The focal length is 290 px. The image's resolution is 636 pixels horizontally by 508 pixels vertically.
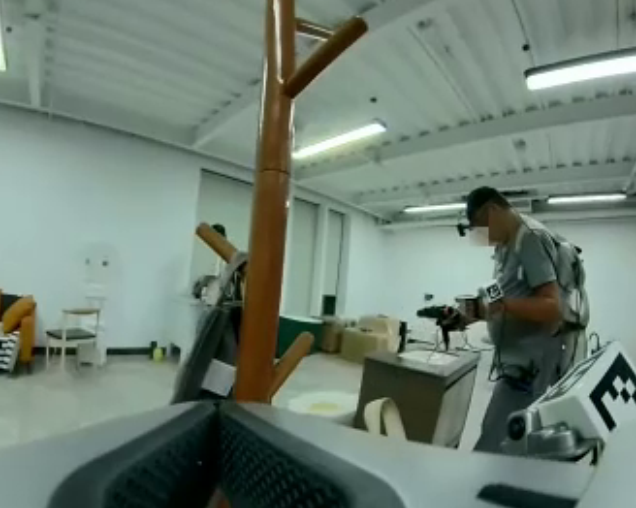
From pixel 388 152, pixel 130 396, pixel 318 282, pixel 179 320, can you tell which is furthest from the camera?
pixel 318 282

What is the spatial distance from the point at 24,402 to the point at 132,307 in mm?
2188

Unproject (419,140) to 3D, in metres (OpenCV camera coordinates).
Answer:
(1.583, -1.679, 4.451)

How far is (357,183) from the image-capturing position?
6.479 metres

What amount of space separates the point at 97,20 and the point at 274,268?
124.81 inches

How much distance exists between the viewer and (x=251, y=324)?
26.2 cm

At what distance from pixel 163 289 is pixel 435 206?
19.228ft

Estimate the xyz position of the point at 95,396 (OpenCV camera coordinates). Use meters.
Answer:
(-2.076, 1.446, 2.129)

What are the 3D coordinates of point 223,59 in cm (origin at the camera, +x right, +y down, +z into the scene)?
(-85.2, -205.3, 263.6)

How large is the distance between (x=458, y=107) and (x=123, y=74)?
4.081 m

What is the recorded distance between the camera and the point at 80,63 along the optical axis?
85.29 inches

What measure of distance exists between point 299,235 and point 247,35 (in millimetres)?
4309

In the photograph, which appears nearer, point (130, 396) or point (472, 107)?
point (130, 396)

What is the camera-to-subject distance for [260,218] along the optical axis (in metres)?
0.268

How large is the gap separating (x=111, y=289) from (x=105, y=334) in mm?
670

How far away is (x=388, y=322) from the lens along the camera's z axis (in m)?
5.776

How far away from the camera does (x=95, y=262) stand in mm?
3239

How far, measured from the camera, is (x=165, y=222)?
4.077 meters

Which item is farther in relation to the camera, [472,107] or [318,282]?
[318,282]

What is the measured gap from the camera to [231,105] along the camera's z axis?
341.7cm

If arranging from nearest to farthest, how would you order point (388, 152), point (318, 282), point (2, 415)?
point (2, 415)
point (388, 152)
point (318, 282)

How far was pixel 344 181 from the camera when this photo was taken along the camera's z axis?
20.909 feet
